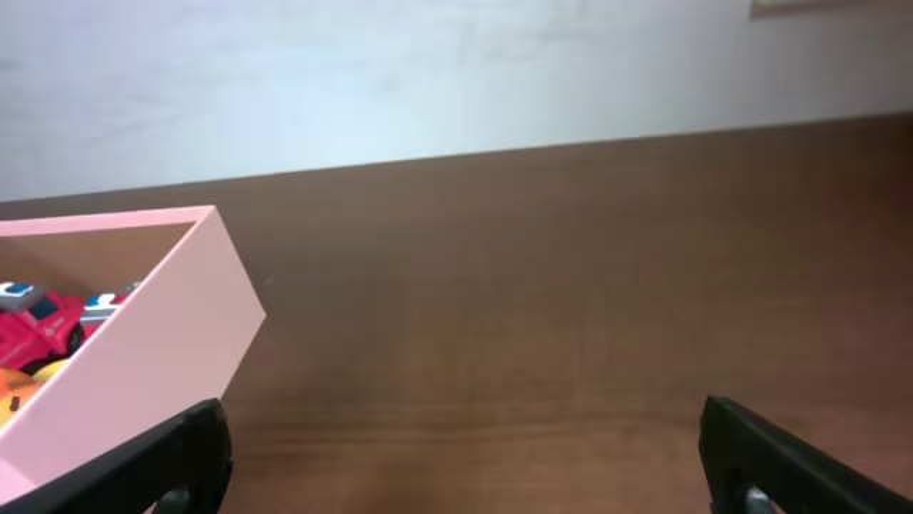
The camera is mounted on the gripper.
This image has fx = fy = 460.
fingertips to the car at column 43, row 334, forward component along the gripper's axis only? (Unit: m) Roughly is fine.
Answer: 0.19 meters
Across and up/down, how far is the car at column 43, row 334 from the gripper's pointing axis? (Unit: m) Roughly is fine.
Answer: 0.29 meters to the left / 0.11 meters down
